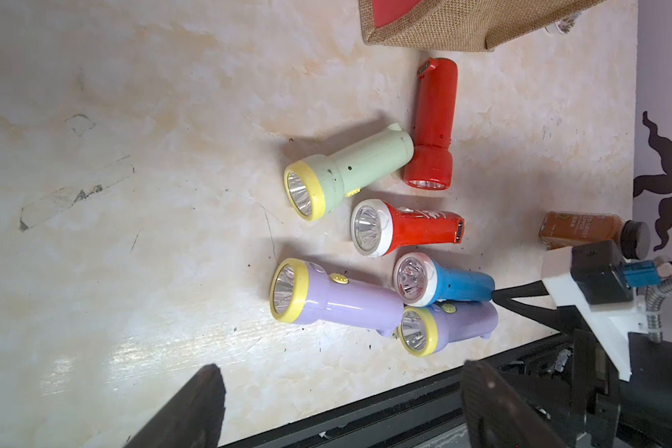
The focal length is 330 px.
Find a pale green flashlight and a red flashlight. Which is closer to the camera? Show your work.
Pale green flashlight: pixel (321, 179), depth ≈ 24.2 cm
Red flashlight: pixel (428, 171), depth ≈ 30.6 cm
Comparison: 24.2 < 30.6
Answer: pale green flashlight
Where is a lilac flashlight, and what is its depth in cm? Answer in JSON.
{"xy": [311, 295], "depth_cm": 24.1}
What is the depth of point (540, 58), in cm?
45.4
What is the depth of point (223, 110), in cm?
24.9
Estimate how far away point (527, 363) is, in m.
0.44
